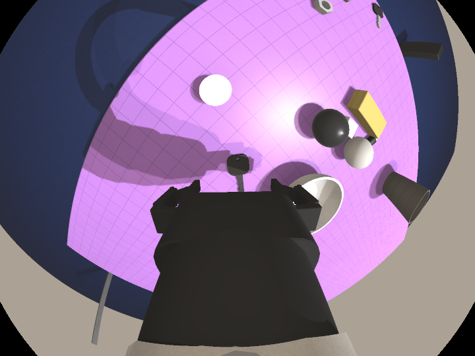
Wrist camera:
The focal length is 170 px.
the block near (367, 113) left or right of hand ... Right.
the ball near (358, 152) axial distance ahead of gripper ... 0.8 cm.
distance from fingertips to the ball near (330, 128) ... 10.9 cm.
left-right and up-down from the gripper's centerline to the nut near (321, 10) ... Right: 9.5 cm; up: 20.2 cm.
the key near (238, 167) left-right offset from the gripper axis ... Right: 0.3 cm.
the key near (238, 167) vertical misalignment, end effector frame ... Up: 1.0 cm.
